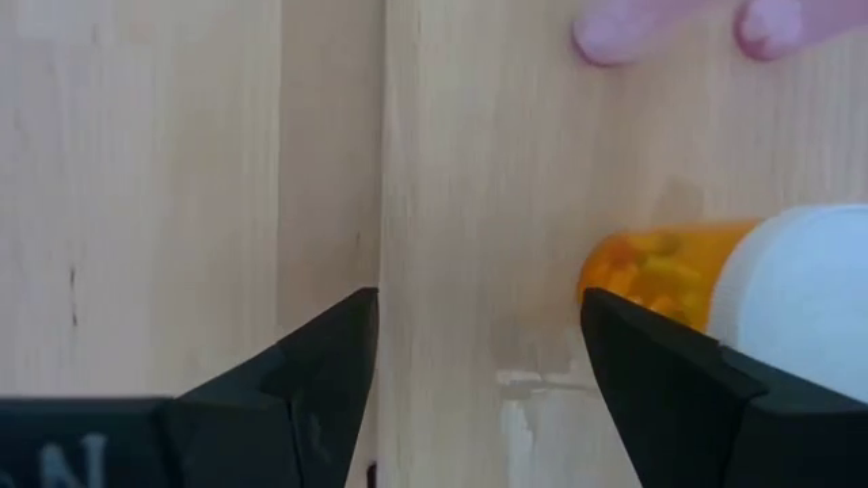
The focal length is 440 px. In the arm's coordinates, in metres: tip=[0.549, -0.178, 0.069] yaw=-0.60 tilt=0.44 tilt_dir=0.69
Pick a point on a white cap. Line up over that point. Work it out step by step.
White cap: pixel (788, 317)
Going straight down, the gripper lands at: (459, 307)
Offset right in the picture ≈ 0.045 m
Offset up in the picture ≈ 0.004 m
Picture right, in the arm's axes = (cos(yaw), sin(yaw)) = (cos(-0.60), sin(-0.60)) = (0.825, -0.565)
Picture up, in the arm's axes = (-sin(yaw), cos(yaw)) = (0.565, 0.825)
Move = offset right × picture right + offset up × picture up = 0.045 × (0.825, -0.565) + 0.004 × (0.565, 0.825) = (0.039, -0.022) m
New position = tip + move = (0.549, -0.178) + (0.039, -0.022) = (0.588, -0.200) m
Length of the move = √(0.039² + (-0.022)²) = 0.045 m
Lined up before moving (within 0.02 m)? 0.045 ≥ 0.02, so no
